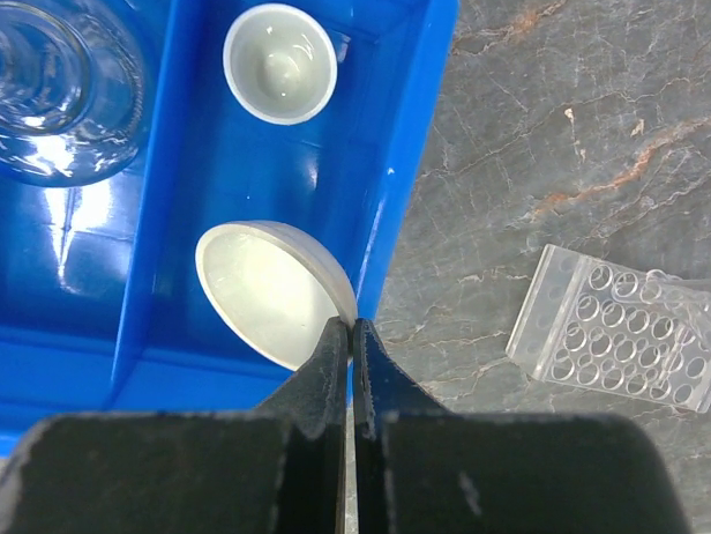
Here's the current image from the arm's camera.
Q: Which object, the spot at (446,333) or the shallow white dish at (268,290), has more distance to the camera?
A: the spot at (446,333)
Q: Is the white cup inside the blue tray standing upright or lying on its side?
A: It is standing upright.
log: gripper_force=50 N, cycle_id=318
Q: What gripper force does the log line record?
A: 50 N
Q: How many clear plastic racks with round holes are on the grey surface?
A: There is one.
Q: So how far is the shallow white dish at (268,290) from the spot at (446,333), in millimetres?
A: 147 mm
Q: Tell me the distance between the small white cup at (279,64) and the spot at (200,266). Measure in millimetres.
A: 90 mm
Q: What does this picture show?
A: A dark gripper holds a white dish by its rim over a blue divided tray containing a white cup and clear glassware, with a clear plastic rack with round holes on the grey stone-patterned surface beside it.
